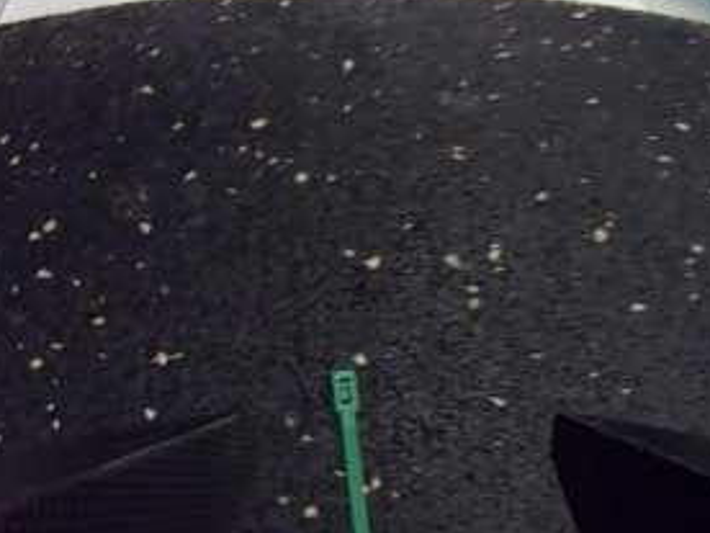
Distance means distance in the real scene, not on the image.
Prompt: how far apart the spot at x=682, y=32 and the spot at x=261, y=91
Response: 0.255m.

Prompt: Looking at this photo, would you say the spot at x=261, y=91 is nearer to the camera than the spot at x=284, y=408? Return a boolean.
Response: False

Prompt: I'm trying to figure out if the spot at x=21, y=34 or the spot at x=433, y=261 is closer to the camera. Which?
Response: The spot at x=433, y=261.

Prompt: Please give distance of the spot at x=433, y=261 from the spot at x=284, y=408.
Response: 0.083m.

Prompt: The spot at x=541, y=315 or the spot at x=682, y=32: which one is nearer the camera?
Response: The spot at x=541, y=315.

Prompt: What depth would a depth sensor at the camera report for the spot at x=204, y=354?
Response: 0.218m.

